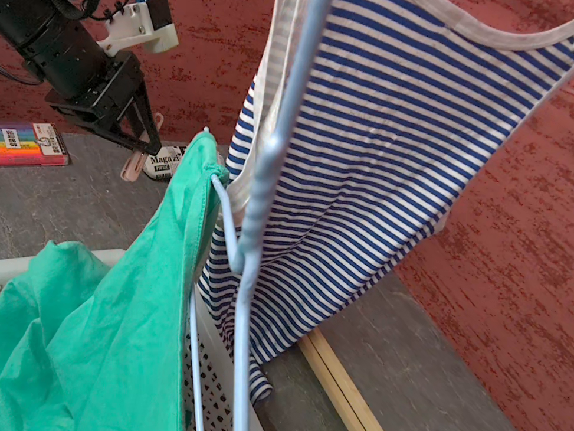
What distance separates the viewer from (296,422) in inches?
18.10

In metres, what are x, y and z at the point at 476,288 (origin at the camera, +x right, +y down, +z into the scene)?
(0.296, 0.111, 0.670)

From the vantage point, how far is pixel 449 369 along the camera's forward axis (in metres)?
0.638

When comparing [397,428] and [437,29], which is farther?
[397,428]

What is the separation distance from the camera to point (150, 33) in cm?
39.2

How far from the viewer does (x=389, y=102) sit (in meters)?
0.361

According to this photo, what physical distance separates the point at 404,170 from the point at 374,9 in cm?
16.7

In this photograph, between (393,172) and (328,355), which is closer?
(393,172)

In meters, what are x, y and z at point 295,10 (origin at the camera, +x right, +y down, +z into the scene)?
(0.003, -0.124, 0.274)

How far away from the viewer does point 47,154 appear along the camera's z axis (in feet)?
1.976

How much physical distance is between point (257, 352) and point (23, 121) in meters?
0.597

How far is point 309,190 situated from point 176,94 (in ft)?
1.696

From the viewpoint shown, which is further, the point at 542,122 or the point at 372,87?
the point at 542,122

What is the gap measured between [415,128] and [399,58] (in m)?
0.076

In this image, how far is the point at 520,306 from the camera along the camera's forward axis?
0.616 metres

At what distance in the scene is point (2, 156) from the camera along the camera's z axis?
0.561 metres

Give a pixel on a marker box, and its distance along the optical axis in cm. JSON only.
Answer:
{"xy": [17, 146], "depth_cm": 59.0}

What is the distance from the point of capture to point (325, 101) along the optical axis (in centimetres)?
33.9

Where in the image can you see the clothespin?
(132, 166)
